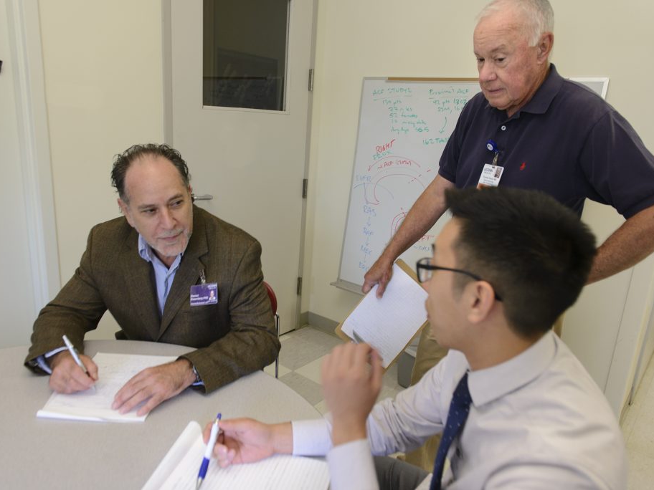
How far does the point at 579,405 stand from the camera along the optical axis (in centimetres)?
72

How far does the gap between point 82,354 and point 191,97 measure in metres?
1.65

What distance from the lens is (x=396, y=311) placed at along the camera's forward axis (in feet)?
5.55

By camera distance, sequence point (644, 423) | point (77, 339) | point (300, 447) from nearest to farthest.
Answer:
point (300, 447) → point (77, 339) → point (644, 423)

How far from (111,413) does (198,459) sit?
0.27 m

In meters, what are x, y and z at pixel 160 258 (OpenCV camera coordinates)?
(-0.54, 0.05, 1.51)

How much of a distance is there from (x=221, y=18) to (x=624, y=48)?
2.05 meters

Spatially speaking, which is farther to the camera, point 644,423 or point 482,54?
point 644,423

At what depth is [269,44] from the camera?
2930mm

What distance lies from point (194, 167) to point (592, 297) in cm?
221

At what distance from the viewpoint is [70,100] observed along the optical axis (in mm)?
2096

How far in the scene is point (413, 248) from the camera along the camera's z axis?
2852 mm

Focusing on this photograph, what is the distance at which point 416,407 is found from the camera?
3.42 ft

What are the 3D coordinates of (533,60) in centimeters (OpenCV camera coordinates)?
(66, -59, 148)

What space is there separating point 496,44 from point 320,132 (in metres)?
1.94

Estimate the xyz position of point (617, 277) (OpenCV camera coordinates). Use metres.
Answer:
(1.38, 0.16, 2.22)

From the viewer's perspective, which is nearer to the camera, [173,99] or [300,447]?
[300,447]

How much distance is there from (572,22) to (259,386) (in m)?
2.20

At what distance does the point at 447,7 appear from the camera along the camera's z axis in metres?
2.61

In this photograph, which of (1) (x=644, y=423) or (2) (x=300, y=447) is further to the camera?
(1) (x=644, y=423)

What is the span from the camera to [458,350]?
87 cm

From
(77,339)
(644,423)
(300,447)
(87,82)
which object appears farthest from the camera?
(644,423)

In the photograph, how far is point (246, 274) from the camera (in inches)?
57.7
